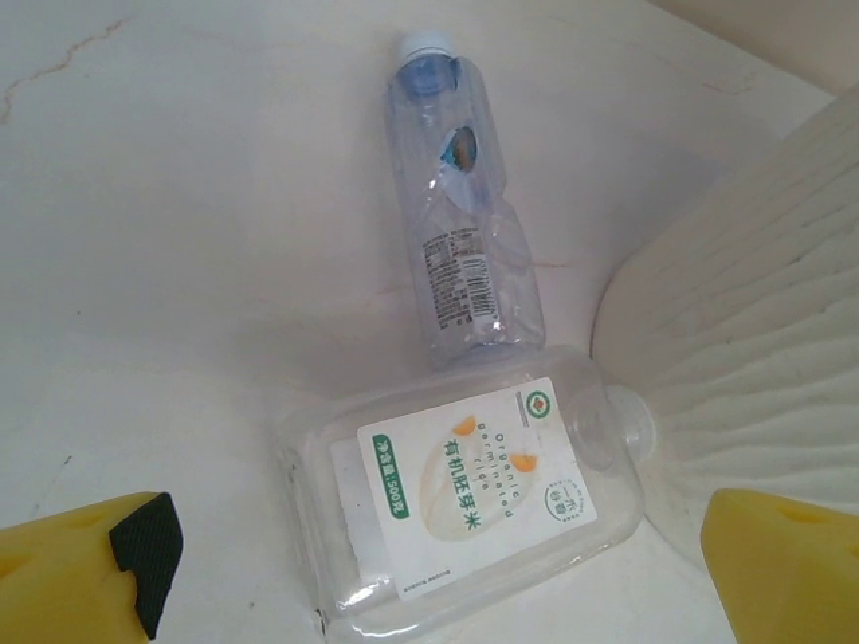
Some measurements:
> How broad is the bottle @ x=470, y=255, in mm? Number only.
54
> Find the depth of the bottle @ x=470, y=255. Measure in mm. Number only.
230
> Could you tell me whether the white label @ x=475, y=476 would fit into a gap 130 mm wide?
Yes
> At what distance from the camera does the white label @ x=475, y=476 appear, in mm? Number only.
197
